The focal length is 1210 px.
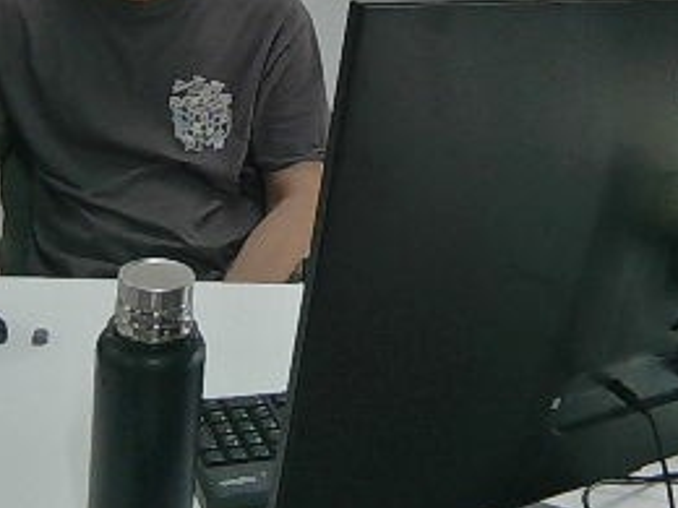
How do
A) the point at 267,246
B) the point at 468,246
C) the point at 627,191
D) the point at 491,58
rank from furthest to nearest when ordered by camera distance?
the point at 267,246
the point at 627,191
the point at 468,246
the point at 491,58

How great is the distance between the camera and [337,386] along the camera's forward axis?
2.048 feet

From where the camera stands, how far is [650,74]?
0.637m

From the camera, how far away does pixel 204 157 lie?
61.73 inches

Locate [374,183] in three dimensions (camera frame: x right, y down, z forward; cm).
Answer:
(1.7, -3.3, 57.0)

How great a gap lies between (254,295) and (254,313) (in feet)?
0.135

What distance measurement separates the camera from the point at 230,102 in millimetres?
1573

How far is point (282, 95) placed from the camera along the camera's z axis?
158.1 centimetres

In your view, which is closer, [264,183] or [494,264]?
[494,264]

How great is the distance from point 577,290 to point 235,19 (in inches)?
38.99

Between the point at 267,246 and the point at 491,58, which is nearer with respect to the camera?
the point at 491,58

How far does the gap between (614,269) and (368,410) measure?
164 millimetres

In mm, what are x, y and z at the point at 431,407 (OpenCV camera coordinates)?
(50, 83, 665)

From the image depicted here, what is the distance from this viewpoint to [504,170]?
0.609 metres

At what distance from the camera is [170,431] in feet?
2.569

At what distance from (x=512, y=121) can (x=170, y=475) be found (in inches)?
13.75

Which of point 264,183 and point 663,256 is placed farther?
point 264,183

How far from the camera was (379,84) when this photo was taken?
54.5cm

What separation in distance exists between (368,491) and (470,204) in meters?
0.174

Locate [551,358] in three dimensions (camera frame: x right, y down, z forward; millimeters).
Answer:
(121, 59, 696)

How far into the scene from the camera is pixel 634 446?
786mm

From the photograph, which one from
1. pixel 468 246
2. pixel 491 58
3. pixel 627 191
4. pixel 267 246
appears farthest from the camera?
pixel 267 246

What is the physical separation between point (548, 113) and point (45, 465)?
0.537 m
